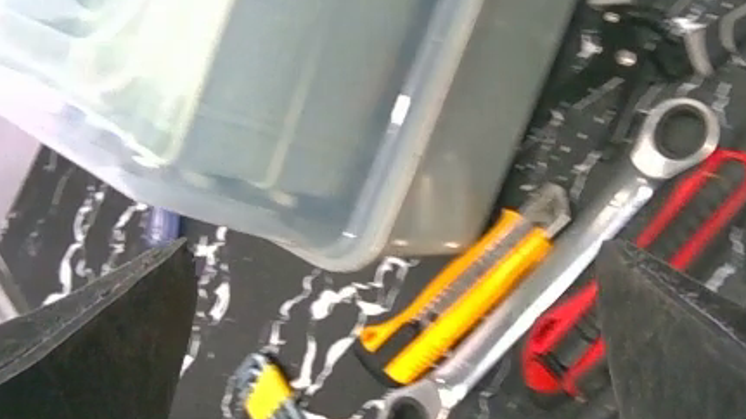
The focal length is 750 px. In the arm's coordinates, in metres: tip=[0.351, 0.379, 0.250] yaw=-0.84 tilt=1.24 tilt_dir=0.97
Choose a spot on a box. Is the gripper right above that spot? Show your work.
Box: pixel (360, 108)
Where the gripper would land: (683, 316)
Offset right in the image ~ -0.078 m
Offset up in the image ~ 0.076 m
Image right, in the arm's axes = (cos(yaw), sin(yaw)) = (cos(-0.84), sin(-0.84)) = (0.667, -0.745)
Image up, in the arm's axes = (-sin(yaw), cos(yaw)) = (0.745, 0.667)
Move = offset right * image right + offset up * image up = -0.078 * (0.667, -0.745) + 0.076 * (0.745, 0.667) = (0.005, 0.109) m
Target = tip + move = (0.351, 0.379) + (0.005, 0.109) = (0.356, 0.488) m
Length of the move = sqrt(0.005**2 + 0.109**2) = 0.109 m
Lined up (within 0.02 m)? 0.109 >= 0.02, so no
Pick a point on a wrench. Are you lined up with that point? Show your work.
Wrench: pixel (553, 272)
Where the gripper would land: (683, 316)
Offset right in the image ~ -0.055 m
Offset up in the image ~ 0.024 m
Image right, in the arm's axes = (cos(yaw), sin(yaw)) = (cos(-0.84), sin(-0.84)) = (0.667, -0.745)
Image up, in the arm's axes = (-sin(yaw), cos(yaw)) = (0.745, 0.667)
Move = offset right * image right + offset up * image up = -0.055 * (0.667, -0.745) + 0.024 * (0.745, 0.667) = (-0.019, 0.057) m
Target = tip + move = (0.351, 0.379) + (-0.019, 0.057) = (0.332, 0.436) m
Length of the move = sqrt((-0.019)**2 + 0.057**2) = 0.060 m
Lined up (within 0.02 m)? 0.060 >= 0.02, so no
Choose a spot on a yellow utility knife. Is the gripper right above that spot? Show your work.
Yellow utility knife: pixel (466, 290)
Where the gripper would land: (683, 316)
Offset right in the image ~ -0.102 m
Offset up in the image ~ 0.019 m
Image right, in the arm's axes = (cos(yaw), sin(yaw)) = (cos(-0.84), sin(-0.84)) = (0.667, -0.745)
Image up, in the arm's axes = (-sin(yaw), cos(yaw)) = (0.745, 0.667)
Move = offset right * image right + offset up * image up = -0.102 * (0.667, -0.745) + 0.019 * (0.745, 0.667) = (-0.054, 0.089) m
Target = tip + move = (0.351, 0.379) + (-0.054, 0.089) = (0.297, 0.468) m
Length of the move = sqrt((-0.054)**2 + 0.089**2) = 0.104 m
Lined up (within 0.02 m)? 0.104 >= 0.02, so no
